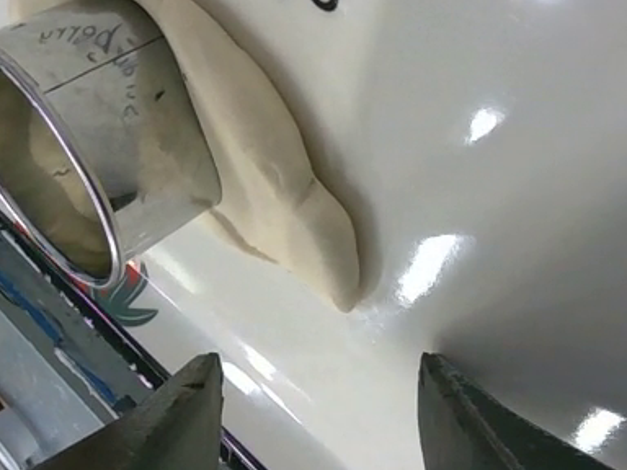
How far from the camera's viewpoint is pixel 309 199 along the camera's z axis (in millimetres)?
137

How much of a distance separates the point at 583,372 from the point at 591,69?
0.053 meters

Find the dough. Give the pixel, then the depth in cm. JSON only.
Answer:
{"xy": [278, 188], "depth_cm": 13.5}

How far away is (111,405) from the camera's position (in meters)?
0.379

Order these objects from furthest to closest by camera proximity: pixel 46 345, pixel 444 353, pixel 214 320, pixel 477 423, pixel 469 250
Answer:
pixel 46 345, pixel 214 320, pixel 444 353, pixel 469 250, pixel 477 423

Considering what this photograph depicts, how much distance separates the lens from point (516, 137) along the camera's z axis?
0.337 ft

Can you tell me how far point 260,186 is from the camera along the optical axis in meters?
0.140

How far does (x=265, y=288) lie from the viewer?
18.3cm

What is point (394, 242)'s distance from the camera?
0.446 feet

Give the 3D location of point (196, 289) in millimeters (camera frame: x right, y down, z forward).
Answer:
(-36, 17, 217)

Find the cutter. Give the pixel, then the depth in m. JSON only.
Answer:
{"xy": [74, 121], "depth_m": 0.134}

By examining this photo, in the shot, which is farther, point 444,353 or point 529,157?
point 444,353

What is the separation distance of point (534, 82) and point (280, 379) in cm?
13.4

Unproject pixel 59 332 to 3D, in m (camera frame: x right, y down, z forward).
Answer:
(-0.139, 0.054, 0.388)

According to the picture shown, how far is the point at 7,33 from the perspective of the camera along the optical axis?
14.1 cm

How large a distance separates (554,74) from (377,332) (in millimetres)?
78

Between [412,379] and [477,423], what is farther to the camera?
[412,379]

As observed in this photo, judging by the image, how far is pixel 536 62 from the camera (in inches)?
3.72
